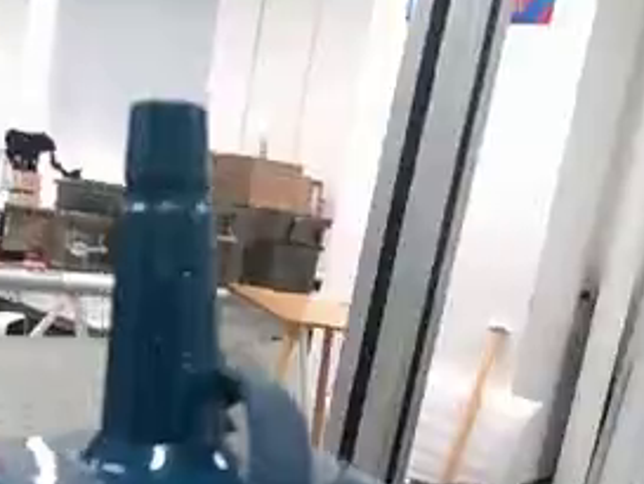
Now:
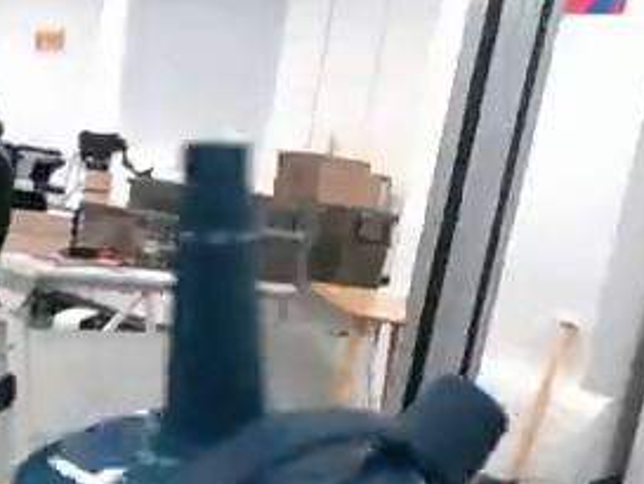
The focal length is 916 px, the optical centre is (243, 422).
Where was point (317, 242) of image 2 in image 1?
[249, 245]
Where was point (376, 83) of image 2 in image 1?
[307, 87]
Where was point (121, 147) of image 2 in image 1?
[49, 147]
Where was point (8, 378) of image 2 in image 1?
out of view
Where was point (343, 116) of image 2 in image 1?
[274, 120]
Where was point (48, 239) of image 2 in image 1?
out of view
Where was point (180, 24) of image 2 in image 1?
[110, 24]
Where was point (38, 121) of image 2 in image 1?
out of view
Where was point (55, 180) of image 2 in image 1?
out of view
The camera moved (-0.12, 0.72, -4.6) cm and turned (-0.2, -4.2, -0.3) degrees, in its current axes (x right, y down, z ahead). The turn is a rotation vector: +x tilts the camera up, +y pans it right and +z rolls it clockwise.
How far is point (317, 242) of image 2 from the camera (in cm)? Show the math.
Match in image 1: (249, 245)
Lens distortion: small
Without the rotation = (249, 245) rotated by (0.2, 4.2, 0.3) degrees = (317, 241)
Shift in y = 241 - 242 = -1 px, too small to triangulate
Estimated depth ≈ 268.2 cm
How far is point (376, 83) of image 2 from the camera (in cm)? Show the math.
Match in image 1: (307, 87)
Lens distortion: small
Without the rotation = (307, 87) rotated by (0.2, 4.2, 0.3) degrees = (377, 81)
Shift in y = 81 - 83 = -2 px, too small to triangulate
Estimated depth ≈ 449.2 cm
